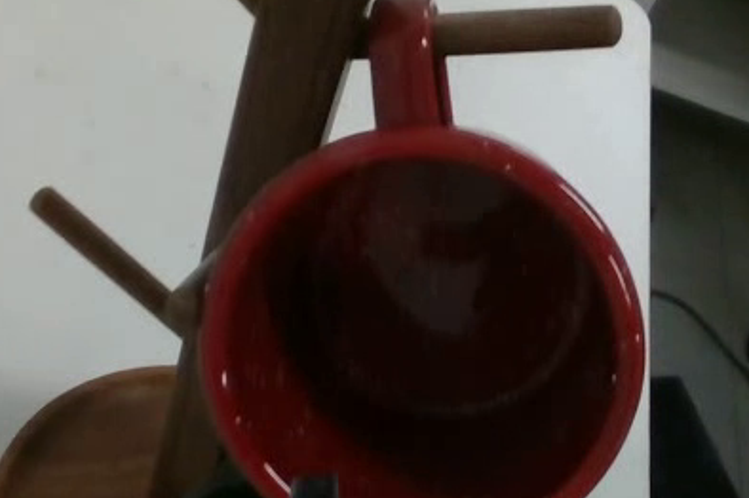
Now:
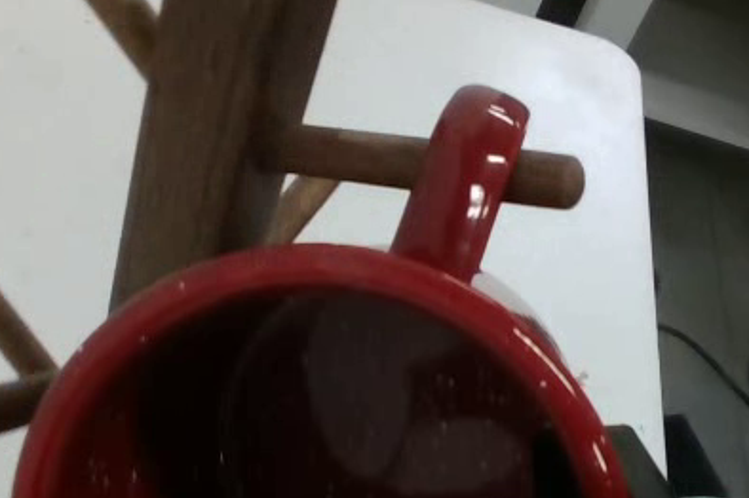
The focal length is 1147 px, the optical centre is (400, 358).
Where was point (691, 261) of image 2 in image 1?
[695, 234]
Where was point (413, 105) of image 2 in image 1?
hidden
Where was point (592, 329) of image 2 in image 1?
hidden
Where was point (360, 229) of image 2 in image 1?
hidden
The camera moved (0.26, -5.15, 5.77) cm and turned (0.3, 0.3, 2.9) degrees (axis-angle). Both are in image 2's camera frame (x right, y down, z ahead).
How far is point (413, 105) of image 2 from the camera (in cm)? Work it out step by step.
Same point in image 1: hidden, so can't triangulate
Depth: about 64.3 cm
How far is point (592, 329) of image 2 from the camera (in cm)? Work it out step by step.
Same point in image 1: hidden, so can't triangulate
Depth: about 58.2 cm
